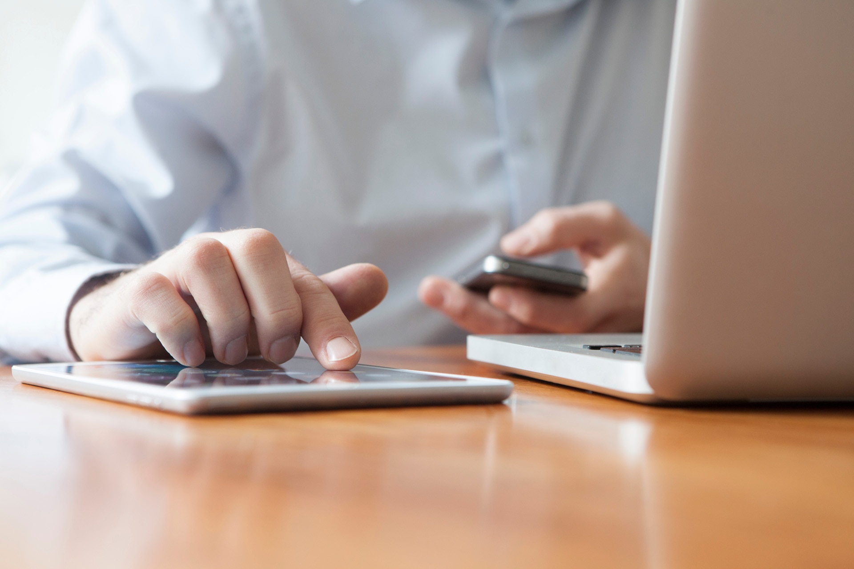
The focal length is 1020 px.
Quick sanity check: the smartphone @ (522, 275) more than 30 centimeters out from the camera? yep
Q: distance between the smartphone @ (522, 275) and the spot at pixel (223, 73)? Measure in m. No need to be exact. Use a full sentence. Measured point to point, the smartphone @ (522, 275) and the spot at pixel (223, 73) are 0.39 meters apart.
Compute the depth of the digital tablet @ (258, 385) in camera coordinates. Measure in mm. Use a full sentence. From the viewpoint of this photo, the digital tablet @ (258, 385) is 419 millimeters away.
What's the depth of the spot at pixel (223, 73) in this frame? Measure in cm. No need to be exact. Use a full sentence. The spot at pixel (223, 73) sits 93 centimeters from the camera.
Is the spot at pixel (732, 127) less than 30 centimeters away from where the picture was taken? nope
